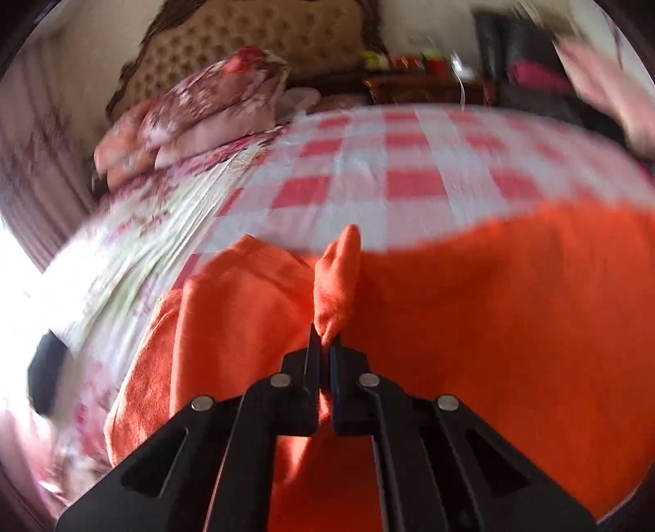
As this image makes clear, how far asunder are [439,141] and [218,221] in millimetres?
286

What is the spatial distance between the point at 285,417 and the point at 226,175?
2.284ft

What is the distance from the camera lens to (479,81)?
678mm

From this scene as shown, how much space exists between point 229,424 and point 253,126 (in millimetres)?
1001

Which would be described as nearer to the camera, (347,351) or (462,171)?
(347,351)

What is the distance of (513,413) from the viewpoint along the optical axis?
0.279ft

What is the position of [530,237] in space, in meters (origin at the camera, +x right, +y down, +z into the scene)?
(0.152, -0.023, 0.142)

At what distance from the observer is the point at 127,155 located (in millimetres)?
961

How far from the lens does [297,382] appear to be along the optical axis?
77 mm

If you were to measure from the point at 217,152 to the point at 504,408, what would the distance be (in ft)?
3.420

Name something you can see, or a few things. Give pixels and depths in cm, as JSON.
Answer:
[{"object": "floral bed", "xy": [135, 254], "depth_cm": 50.3}]

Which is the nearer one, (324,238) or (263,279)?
(263,279)

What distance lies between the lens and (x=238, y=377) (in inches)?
5.05

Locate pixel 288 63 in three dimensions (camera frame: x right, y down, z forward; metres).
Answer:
(-0.199, -1.078, 0.990)

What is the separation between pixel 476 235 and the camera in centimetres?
15.4

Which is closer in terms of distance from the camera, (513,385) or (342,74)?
(513,385)

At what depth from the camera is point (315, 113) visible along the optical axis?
0.883m

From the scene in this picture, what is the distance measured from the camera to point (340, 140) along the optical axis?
0.321m
